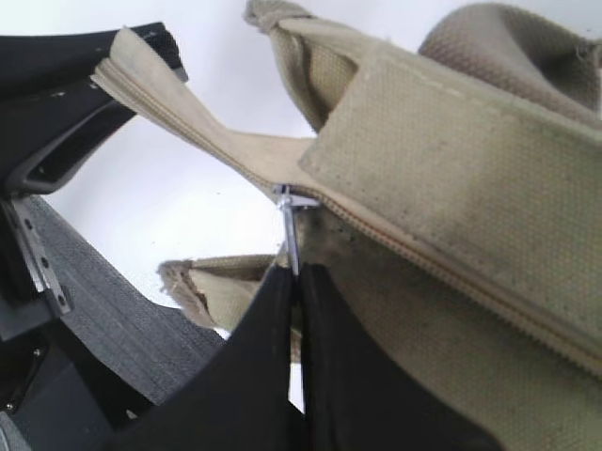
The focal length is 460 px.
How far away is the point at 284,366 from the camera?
77 millimetres

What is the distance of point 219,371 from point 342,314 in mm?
29

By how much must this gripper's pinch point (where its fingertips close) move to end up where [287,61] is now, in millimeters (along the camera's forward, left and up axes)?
(11, 3, 68)

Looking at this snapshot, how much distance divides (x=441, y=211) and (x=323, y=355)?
0.048 metres

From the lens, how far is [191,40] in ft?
1.277

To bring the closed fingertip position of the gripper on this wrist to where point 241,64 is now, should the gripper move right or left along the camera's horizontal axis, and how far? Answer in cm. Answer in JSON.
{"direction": "left", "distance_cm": 4.8}

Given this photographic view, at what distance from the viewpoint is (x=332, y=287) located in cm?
10.4

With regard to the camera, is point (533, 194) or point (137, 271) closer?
point (533, 194)

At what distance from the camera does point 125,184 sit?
0.447m

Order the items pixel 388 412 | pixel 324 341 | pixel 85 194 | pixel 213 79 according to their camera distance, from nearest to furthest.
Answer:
pixel 388 412 → pixel 324 341 → pixel 213 79 → pixel 85 194

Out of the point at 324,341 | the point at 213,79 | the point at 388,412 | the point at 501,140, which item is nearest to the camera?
the point at 388,412

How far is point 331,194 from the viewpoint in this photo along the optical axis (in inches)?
4.60

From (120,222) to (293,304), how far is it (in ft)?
1.289

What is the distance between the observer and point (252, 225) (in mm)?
387

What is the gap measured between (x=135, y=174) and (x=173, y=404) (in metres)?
0.403

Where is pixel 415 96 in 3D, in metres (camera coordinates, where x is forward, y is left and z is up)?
(0.111, -0.027, 0.027)

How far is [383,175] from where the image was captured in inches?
4.44

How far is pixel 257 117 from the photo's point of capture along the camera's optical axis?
1.214 ft

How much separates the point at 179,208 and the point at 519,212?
357 mm

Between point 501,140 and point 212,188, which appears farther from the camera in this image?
point 212,188

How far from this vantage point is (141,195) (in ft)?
1.441

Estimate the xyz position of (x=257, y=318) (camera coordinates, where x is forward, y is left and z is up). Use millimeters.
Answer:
(91, 9, -22)

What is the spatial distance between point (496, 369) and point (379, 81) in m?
0.074

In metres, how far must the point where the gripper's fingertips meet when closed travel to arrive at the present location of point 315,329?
0.034

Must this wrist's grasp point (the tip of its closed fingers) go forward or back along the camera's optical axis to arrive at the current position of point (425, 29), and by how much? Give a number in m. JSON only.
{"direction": "forward", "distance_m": 0.181}

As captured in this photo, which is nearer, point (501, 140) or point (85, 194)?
point (501, 140)

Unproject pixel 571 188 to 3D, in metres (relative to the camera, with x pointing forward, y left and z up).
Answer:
(0.098, -0.056, 0.004)
